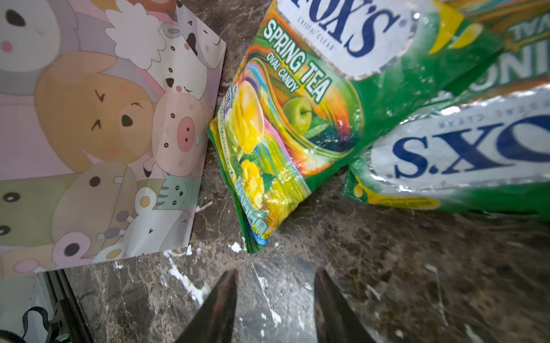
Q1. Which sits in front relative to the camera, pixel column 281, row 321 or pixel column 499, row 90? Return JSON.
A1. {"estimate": "pixel column 499, row 90"}

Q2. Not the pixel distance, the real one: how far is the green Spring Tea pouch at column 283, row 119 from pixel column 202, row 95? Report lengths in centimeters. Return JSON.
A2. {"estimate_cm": 11.8}

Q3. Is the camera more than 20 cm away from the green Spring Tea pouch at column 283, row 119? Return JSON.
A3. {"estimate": false}

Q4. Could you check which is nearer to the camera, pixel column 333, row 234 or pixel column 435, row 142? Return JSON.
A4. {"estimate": "pixel column 435, row 142"}

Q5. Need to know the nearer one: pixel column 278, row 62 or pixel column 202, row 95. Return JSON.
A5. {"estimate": "pixel column 278, row 62"}

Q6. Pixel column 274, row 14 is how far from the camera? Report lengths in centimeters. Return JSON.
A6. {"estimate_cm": 12.4}

